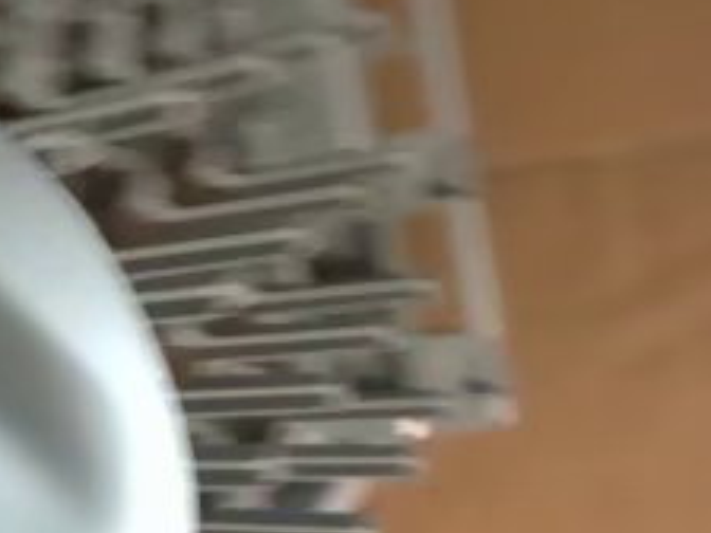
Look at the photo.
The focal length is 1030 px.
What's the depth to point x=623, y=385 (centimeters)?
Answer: Maybe 56.7 cm.
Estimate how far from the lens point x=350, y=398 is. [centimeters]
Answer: About 47.6 cm from the camera.
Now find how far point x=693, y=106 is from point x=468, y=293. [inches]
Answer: About 5.4 in apart.
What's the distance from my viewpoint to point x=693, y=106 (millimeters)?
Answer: It's about 530 mm away.
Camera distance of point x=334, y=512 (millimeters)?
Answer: About 412 mm.
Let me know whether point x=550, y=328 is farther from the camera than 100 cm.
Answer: no
